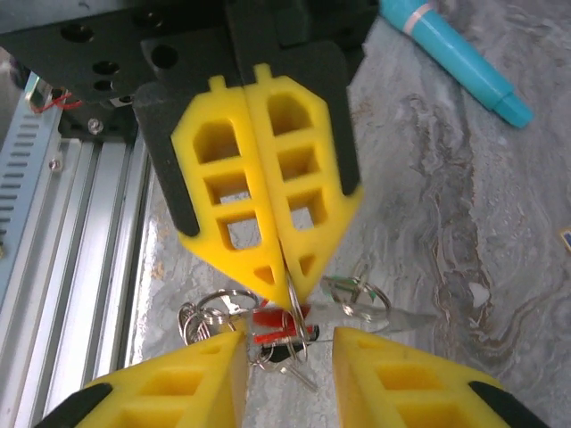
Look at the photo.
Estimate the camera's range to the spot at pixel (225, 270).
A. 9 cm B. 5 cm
A
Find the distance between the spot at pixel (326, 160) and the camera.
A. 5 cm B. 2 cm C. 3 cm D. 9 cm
D
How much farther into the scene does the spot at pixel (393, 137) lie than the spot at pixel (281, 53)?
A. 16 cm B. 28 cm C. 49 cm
B
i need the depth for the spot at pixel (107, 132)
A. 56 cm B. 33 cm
B
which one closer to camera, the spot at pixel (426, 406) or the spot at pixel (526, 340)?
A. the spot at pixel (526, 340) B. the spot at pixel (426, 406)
B
